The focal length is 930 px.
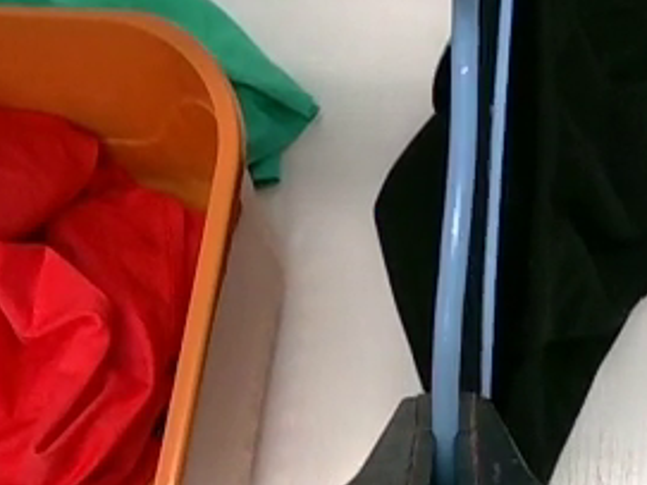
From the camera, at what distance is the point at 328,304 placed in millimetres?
540

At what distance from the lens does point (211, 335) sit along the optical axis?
1.274ft

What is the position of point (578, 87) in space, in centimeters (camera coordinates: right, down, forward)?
(14.3, -8.7, 51.4)

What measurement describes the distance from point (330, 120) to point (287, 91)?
1.27 inches

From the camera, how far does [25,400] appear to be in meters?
0.442

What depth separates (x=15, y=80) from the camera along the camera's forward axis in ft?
1.607

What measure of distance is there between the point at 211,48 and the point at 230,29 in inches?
0.96

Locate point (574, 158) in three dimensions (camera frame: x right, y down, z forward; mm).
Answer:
(134, -45, 489)

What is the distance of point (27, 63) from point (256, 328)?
16.7 centimetres

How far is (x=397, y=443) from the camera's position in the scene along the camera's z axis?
4.58 inches

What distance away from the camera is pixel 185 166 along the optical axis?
0.530m

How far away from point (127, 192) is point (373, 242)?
13.9 centimetres

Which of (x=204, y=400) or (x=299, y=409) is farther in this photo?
(x=299, y=409)

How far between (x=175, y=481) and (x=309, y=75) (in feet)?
1.070

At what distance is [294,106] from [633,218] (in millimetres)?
211

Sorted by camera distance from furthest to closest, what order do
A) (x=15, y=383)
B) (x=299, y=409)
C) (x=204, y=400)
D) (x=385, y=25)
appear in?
(x=385, y=25), (x=299, y=409), (x=15, y=383), (x=204, y=400)

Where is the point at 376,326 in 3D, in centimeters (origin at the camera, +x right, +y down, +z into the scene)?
(3.1, 4.8, 52.9)

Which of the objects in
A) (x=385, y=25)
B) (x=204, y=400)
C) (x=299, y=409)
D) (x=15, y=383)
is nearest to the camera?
(x=204, y=400)

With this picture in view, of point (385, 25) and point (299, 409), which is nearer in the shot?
point (299, 409)

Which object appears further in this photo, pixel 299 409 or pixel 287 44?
pixel 287 44

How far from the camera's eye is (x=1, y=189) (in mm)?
450

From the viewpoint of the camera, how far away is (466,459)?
0.110 meters

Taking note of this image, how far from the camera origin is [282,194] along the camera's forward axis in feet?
1.877
